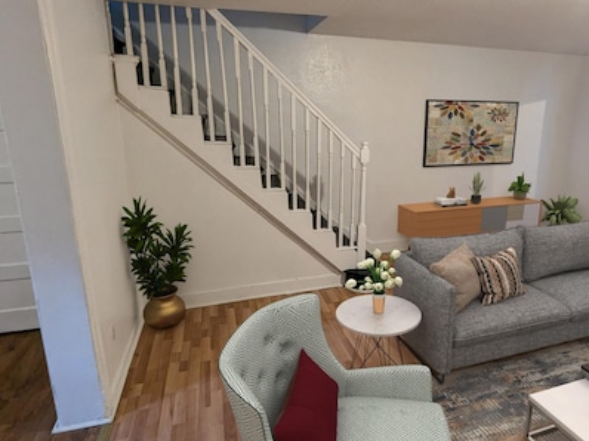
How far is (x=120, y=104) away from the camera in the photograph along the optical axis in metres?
3.07

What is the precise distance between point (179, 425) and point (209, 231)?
1.60 metres

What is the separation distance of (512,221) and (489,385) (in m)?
3.07

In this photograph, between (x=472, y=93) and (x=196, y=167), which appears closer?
(x=196, y=167)

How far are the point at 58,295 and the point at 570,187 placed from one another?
19.6 ft

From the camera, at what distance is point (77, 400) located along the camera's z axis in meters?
2.18

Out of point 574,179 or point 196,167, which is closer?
point 196,167

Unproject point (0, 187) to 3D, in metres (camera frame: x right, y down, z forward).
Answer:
(-1.99, -0.24, 2.93)

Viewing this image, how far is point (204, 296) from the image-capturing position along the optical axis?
3.53 meters

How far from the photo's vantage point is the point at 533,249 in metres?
2.64

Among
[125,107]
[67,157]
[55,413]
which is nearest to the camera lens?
[67,157]

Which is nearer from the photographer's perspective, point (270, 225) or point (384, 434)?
point (384, 434)

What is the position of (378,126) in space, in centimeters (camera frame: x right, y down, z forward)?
(102, -111, 436)

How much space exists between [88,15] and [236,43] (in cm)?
107

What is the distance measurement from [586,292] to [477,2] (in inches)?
88.7

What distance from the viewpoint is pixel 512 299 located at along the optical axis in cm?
240

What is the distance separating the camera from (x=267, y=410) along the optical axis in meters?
1.41

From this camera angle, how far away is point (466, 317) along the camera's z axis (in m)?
2.24

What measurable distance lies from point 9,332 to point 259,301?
1.83 metres

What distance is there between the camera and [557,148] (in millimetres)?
4906

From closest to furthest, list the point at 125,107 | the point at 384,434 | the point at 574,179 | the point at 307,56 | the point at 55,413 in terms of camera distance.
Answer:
the point at 384,434 < the point at 55,413 < the point at 125,107 < the point at 307,56 < the point at 574,179

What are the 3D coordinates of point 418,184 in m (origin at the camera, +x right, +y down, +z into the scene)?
(1.59, -0.46, 4.62)

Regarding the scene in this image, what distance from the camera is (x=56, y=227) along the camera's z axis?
77.1 inches
